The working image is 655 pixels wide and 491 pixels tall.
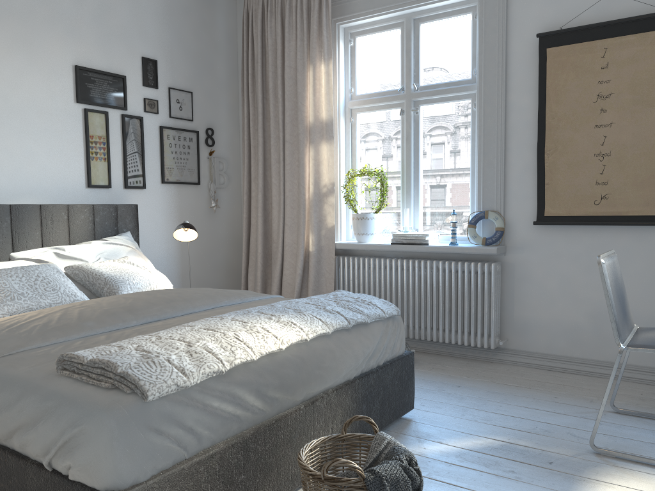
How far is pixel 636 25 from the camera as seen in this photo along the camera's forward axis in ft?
10.1

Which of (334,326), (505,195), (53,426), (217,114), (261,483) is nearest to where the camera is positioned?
(53,426)

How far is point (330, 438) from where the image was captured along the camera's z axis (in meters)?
1.76

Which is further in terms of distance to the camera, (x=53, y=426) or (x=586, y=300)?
(x=586, y=300)

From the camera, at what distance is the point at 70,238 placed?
3409 millimetres

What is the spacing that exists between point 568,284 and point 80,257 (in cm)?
289

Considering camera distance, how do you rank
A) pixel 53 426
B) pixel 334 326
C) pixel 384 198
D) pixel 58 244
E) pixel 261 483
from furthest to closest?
1. pixel 384 198
2. pixel 58 244
3. pixel 334 326
4. pixel 261 483
5. pixel 53 426

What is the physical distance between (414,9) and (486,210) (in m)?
1.46

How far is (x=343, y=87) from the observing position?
4.25 metres

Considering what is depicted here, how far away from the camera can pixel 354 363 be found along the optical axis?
2182 millimetres

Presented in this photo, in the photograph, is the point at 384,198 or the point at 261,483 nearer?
the point at 261,483

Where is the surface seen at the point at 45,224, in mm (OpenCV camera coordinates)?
(-1630, -180, 3274)

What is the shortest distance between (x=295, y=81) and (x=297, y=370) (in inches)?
111

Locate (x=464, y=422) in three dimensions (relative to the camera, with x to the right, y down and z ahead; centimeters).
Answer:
(63, 78, 263)

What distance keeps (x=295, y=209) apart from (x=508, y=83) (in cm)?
169

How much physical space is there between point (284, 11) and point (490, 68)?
1.63m

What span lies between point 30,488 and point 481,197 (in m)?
2.94

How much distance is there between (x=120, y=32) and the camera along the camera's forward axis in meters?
3.82

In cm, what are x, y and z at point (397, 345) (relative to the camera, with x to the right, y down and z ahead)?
(32, 41, 258)

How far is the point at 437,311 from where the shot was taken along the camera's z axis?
379cm

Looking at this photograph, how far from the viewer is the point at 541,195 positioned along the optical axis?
11.3ft

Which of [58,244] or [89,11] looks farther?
[89,11]

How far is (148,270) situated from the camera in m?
3.28
